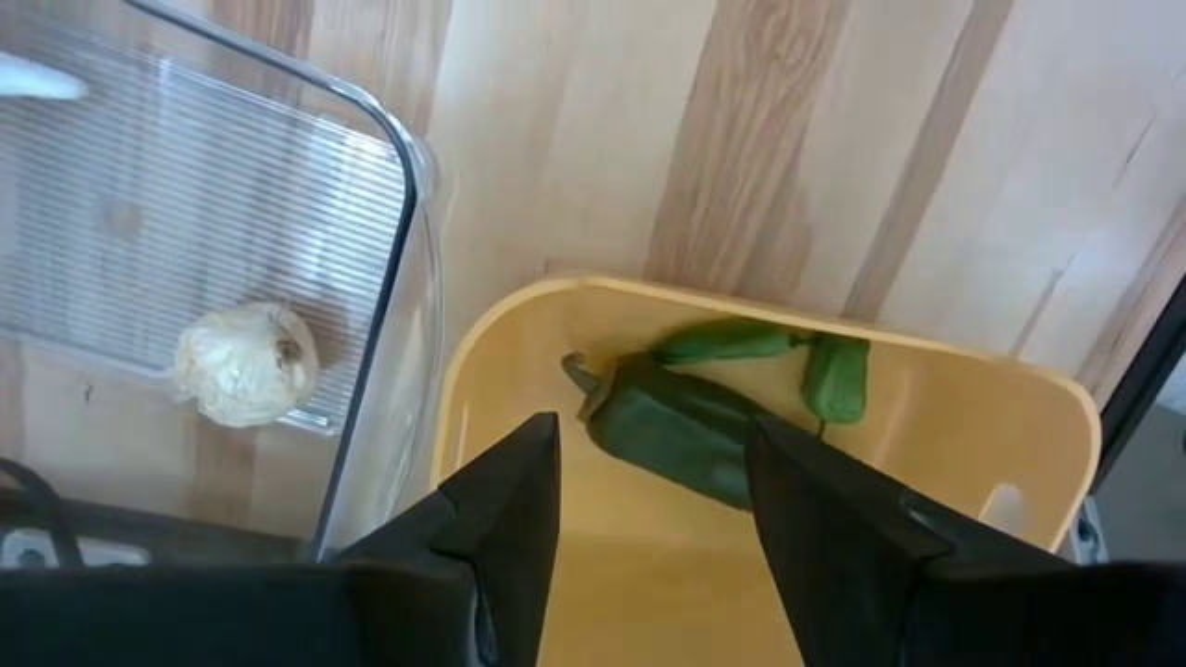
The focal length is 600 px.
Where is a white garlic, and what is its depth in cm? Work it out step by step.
Position in the image: (245, 362)
Endpoints: (230, 308), (259, 425)
Span in the image = √((259 - 230)² + (425 - 308)²) = 121 px
Real span ≈ 4.1 cm
Distance = focal length · real span / span in the image = 600 · 4.1 / 121 = 20.3 cm
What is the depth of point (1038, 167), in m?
0.237
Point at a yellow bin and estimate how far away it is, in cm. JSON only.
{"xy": [927, 378], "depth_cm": 24.9}
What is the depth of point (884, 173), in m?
0.233
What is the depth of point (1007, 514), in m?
0.215
